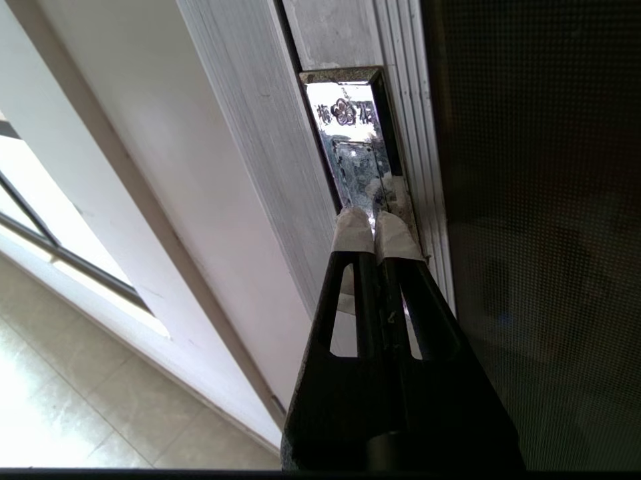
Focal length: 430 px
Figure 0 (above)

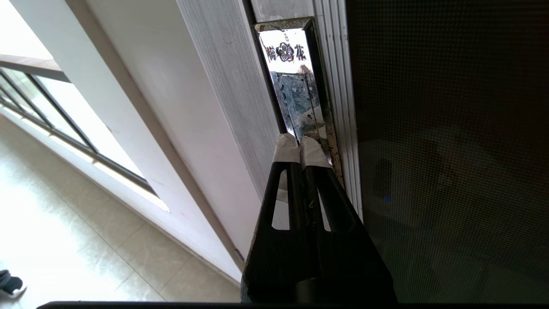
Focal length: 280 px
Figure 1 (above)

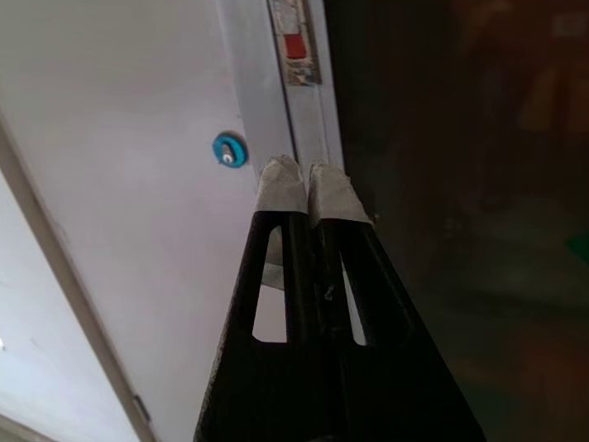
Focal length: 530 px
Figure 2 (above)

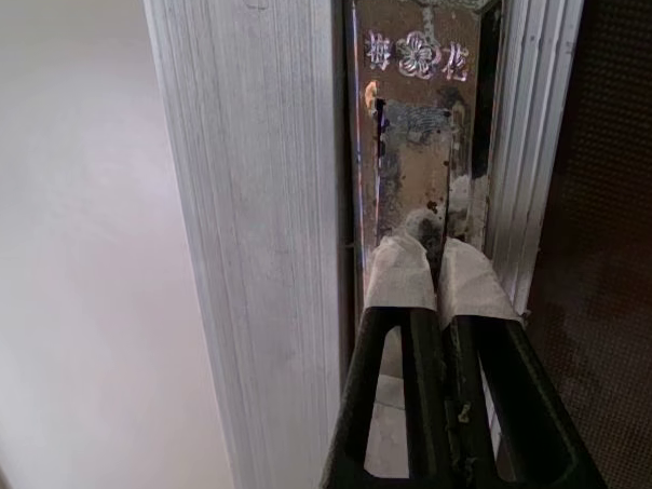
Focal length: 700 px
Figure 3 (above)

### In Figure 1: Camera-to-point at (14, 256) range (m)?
2.26 metres or so.

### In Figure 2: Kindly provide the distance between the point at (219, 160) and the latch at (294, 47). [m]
Estimated: 0.40 metres.

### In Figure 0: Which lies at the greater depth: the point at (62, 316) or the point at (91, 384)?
The point at (62, 316) is farther.

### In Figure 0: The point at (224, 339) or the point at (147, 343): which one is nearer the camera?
The point at (224, 339) is the nearer one.

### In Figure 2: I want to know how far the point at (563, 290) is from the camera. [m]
0.36 metres or so.

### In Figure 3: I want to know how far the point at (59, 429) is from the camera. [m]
0.74 metres or so.

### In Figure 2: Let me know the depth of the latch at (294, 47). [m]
Somewhere near 0.31 metres.

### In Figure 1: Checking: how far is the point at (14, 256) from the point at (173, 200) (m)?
Roughly 2.12 metres in a straight line.

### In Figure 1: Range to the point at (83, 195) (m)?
It's about 2.65 metres away.

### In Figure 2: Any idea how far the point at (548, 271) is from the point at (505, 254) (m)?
Around 0.03 metres, point to point.

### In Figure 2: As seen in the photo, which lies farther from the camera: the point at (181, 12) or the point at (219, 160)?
The point at (219, 160), by depth.

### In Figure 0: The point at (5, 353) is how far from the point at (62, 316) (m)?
Estimated: 0.33 metres.

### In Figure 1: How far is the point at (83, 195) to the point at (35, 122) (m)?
I get 1.07 metres.

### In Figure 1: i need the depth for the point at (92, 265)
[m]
Roughly 1.98 metres from the viewpoint.

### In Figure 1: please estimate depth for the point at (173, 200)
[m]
1.16 metres.

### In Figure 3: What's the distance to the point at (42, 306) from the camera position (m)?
I'd say 0.60 metres.

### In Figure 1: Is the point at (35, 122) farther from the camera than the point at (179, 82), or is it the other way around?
The point at (35, 122), by depth.

